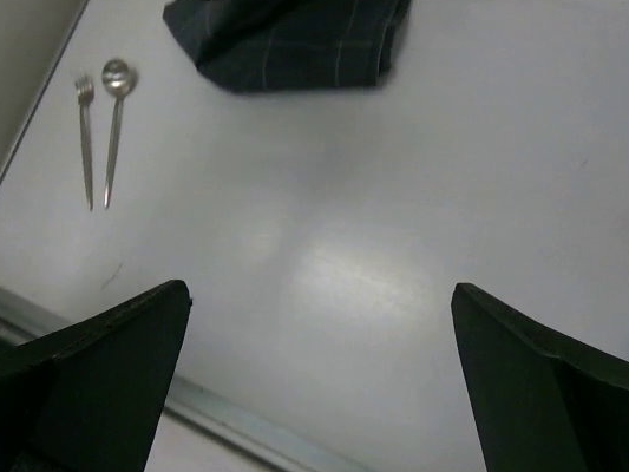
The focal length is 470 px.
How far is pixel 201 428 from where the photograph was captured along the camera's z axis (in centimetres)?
49.6

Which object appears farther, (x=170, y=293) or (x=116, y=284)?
(x=116, y=284)

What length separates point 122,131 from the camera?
64.5 centimetres

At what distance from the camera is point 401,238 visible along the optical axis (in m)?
0.47

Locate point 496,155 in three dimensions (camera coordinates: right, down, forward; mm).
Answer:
(183, -82, 457)

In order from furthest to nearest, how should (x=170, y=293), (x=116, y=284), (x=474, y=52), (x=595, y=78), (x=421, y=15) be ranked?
1. (x=116, y=284)
2. (x=421, y=15)
3. (x=474, y=52)
4. (x=595, y=78)
5. (x=170, y=293)

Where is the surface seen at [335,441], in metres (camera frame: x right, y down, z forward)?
(0.021, 0.200, 0.448)

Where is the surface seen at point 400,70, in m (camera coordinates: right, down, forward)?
(0.097, -0.187, 0.516)

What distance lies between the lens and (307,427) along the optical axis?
46.1 cm

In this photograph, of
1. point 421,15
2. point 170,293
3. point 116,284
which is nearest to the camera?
point 170,293

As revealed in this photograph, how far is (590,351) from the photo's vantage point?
89 millimetres

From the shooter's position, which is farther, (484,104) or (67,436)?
(484,104)

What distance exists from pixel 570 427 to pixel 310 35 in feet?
1.78

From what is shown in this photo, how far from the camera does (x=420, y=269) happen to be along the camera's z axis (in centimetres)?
45.7

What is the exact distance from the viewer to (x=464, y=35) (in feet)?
1.64

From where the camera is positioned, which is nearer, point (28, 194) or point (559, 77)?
point (559, 77)

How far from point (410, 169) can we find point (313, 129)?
12.6 cm

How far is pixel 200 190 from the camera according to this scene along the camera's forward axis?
0.57 metres

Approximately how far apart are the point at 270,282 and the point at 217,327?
3.12 inches

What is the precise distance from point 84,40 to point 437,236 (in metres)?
0.62

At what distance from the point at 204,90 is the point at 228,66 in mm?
50

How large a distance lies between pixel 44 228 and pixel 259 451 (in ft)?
1.41

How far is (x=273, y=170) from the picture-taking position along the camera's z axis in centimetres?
54.2
